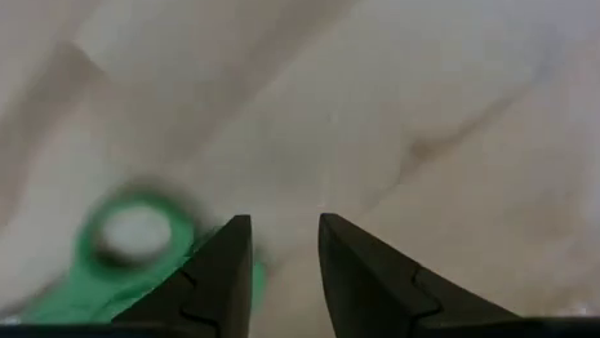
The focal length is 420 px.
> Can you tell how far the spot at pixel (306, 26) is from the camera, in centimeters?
11.5 cm
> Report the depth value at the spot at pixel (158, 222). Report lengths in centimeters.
13.2 cm
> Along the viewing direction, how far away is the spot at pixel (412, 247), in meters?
0.138 m
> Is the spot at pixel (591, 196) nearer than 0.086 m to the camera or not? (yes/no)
no
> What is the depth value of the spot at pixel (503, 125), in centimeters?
12.6 cm
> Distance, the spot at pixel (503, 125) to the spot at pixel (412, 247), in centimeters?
4.5 cm
